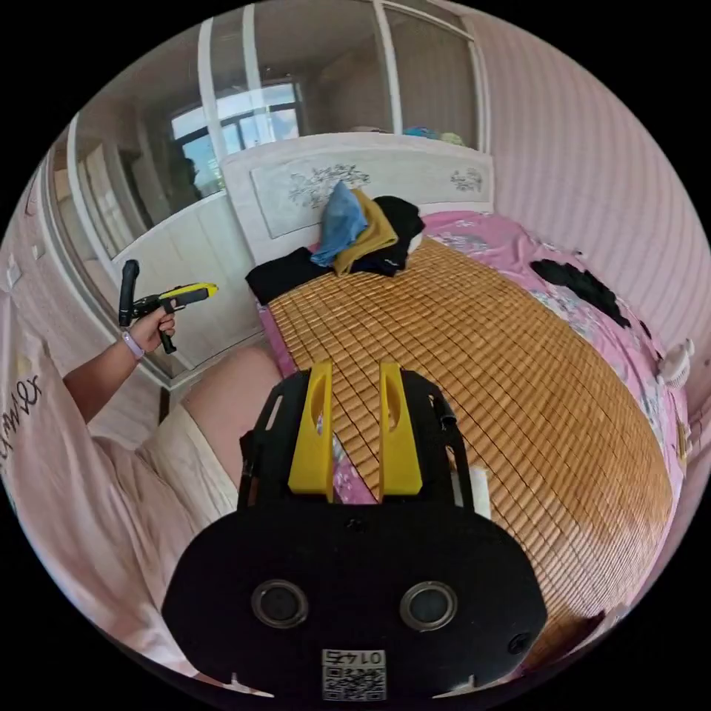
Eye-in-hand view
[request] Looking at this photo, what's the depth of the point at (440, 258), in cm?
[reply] Somewhere near 75 centimetres.
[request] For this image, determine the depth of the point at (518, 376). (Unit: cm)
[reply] About 41 centimetres from the camera.
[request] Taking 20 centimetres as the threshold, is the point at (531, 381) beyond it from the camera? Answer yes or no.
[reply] yes
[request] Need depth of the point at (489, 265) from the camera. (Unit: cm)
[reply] I'd estimate 72 centimetres.
